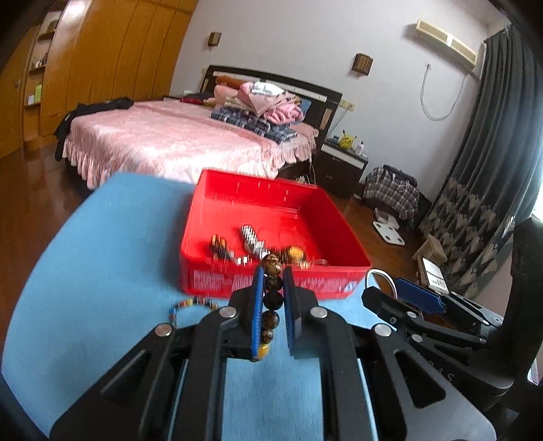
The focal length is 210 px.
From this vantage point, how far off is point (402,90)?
The depth is 1.61 m.
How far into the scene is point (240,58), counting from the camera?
The depth is 2.15 m.
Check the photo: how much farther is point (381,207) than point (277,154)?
Estimated 0.66 m.
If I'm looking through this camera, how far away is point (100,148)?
Looks like 0.68 m.
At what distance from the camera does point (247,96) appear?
Estimated at 1.22 m.
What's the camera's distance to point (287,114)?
1.23 m.
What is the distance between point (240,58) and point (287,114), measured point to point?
Just about 1.85 m.
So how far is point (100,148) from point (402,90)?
Roughly 2.65 m in a straight line.
